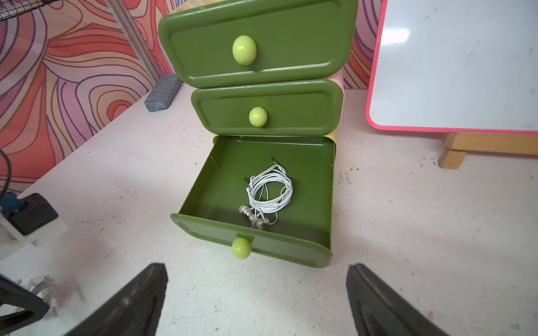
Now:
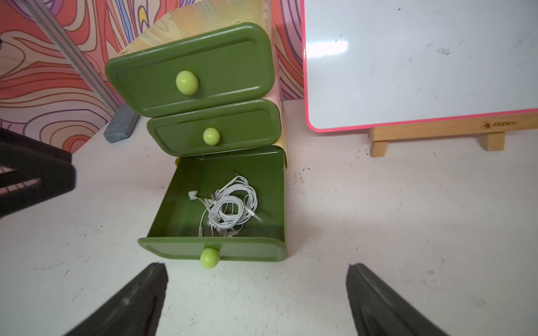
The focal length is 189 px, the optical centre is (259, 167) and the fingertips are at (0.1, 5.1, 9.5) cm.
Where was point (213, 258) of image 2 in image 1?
[245, 249]
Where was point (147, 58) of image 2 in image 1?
[206, 17]
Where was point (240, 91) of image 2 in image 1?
[305, 66]
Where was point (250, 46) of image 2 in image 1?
[331, 9]
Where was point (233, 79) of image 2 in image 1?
[300, 51]
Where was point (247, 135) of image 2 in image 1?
[298, 121]
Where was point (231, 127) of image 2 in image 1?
[281, 110]
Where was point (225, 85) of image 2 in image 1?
[288, 57]
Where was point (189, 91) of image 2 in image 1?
[245, 60]
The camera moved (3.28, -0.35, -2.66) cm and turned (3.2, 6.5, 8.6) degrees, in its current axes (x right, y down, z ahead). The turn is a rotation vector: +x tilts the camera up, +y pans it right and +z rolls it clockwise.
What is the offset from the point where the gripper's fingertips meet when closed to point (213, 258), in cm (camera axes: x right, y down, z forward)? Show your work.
In image 1: (245, 249)
Lens distortion: small
Corrected for the turn = (245, 249) rotated by (-3.2, -6.5, -8.6) degrees = (236, 266)
Shift in x = 236 - 213 = 23 px
Pixels from centre = 236 - 259 = -23 px
Depth = (focal length · move right - pixels from centre · move ahead) / shift = (189 · 3.28 - (-23) · (-2.66)) / 23 = (619.92 - 61.18) / 23 = 558.74 / 23 = 24.3 cm
Right of the camera ≈ -6.0 cm
Down from the camera ≈ 10.9 cm
From the fingertips = (right, down, depth) - fingertips = (-6.0, 10.9, 24.3) - (0.1, 5.1, 9.5) = (-6.1, 5.8, 14.8) cm
Between the fingers? no
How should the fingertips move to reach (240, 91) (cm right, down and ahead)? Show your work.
In image 1: (305, 66)
Lens distortion: small
Corrected for the turn = (305, 66) rotated by (-3.2, -6.5, -8.6) degrees = (268, 77)
Shift in x = 268 - 240 = 28 px
Pixels from centre = 268 - 259 = 9 px
Depth = (focal length · move right - pixels from centre · move ahead) / shift = (189 · 3.28 - 9 · (-2.66)) / 28 = (619.92 - (-23.94)) / 28 = 643.86 / 28 = 23.0 cm
Right of the camera ≈ -2.3 cm
Down from the camera ≈ -8.7 cm
From the fingertips = (right, down, depth) - fingertips = (-2.3, -8.7, 23.0) - (0.1, 5.1, 9.5) = (-2.4, -13.8, 13.5) cm
Between the fingers? no
